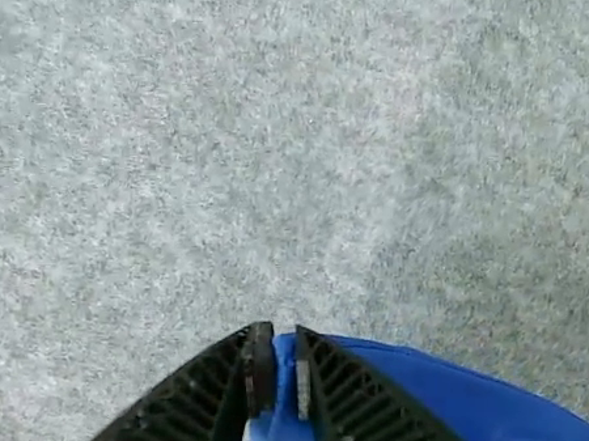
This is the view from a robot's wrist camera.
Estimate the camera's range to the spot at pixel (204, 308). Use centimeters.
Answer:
24.7 cm
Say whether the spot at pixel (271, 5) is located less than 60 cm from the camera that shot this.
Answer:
yes
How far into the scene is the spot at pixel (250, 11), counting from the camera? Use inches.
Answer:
10.1 in
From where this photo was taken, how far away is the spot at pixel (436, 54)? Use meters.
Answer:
0.249 m
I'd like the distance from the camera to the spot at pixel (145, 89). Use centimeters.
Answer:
25.7 cm
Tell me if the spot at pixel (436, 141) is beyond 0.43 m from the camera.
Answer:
no
